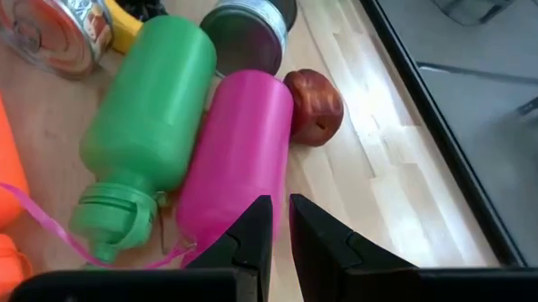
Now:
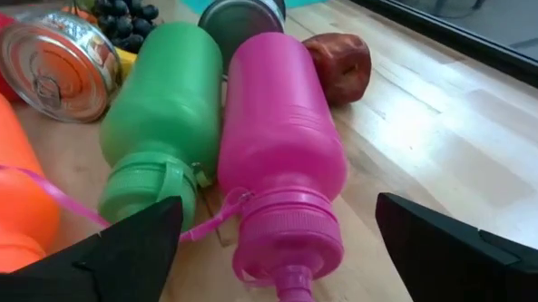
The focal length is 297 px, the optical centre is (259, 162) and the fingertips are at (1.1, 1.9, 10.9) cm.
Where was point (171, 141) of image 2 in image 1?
[144, 173]
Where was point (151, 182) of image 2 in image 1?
[121, 222]
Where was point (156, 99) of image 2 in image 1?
[139, 133]
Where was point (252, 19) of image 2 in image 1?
[254, 34]
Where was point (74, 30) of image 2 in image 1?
[75, 0]
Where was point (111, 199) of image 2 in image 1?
[84, 227]
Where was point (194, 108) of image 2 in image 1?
[172, 141]
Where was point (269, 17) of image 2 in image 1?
[272, 39]
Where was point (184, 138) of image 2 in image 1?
[155, 172]
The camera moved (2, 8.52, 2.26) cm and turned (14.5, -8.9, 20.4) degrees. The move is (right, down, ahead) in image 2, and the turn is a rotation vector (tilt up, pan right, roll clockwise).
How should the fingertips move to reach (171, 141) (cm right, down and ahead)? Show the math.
Match in image 1: (144, 173)
Lens distortion: small
Corrected for the turn = (144, 173) rotated by (-14.5, 8.9, -20.4) degrees = (213, 280)
Disparity in y = 280 - 141 = 139 px
Pixels from centre = 280 - 162 = 118 px
Depth = (focal length · move down - pixels from centre · move ahead) / disparity = (297 · 8.52 - 118 · 2.26) / 139 = (2530.44 - 266.68) / 139 = 2263.76 / 139 = 16.3 cm
Right of the camera = (x - centre x) · depth / focal length = (171 - 259) · 16.3 / 297 = -4.8 cm
Down from the camera = (y - centre y) · depth / focal length = (141 - 162) · 16.3 / 297 = -1.2 cm
From the fingertips = (right, down, depth) - fingertips = (-4.8, -1.2, 16.3) - (1.1, 1.9, 10.9) = (-5.9, -3.1, 5.4) cm
Would closing now pinch that exact spot? no
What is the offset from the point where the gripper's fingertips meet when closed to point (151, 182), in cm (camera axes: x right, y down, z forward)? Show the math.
Match in image 1: (121, 222)
Lens distortion: small
Corrected for the turn = (121, 222) rotated by (-14.5, 8.9, -20.4) degrees = (206, 340)
Disparity in y = 340 - 182 = 158 px
Pixels from centre = 340 - 162 = 178 px
Depth = (focal length · move down - pixels from centre · move ahead) / disparity = (297 · 8.52 - 178 · 2.26) / 158 = (2530.44 - 402.28) / 158 = 2128.16 / 158 = 13.5 cm
Right of the camera = (x - centre x) · depth / focal length = (151 - 259) · 13.5 / 297 = -4.9 cm
Down from the camera = (y - centre y) · depth / focal length = (182 - 162) · 13.5 / 297 = 0.9 cm
From the fingertips = (right, down, depth) - fingertips = (-4.9, 0.9, 13.5) - (1.1, 1.9, 10.9) = (-6.0, -1.0, 2.6) cm
Would closing now pinch that exact spot? no
